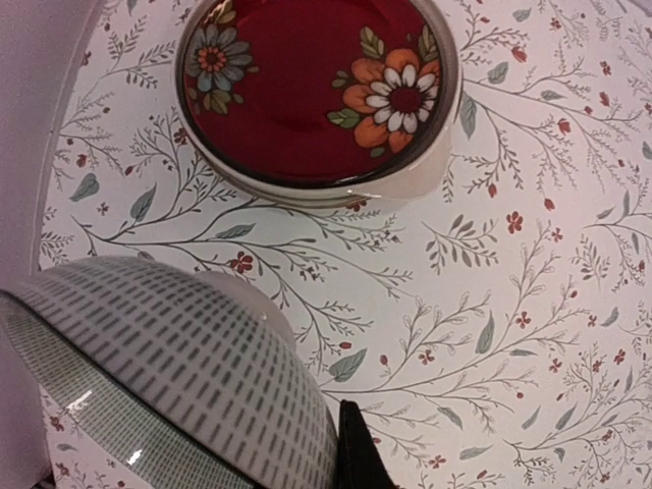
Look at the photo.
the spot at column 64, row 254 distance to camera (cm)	23.9
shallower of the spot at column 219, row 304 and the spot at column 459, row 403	spot at column 219, row 304
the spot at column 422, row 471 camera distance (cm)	24.4
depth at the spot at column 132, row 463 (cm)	9.4
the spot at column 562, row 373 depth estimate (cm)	24.4
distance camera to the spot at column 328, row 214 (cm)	24.1
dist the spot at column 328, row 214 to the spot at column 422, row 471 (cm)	23.0
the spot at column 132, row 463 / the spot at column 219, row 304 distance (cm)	8.3
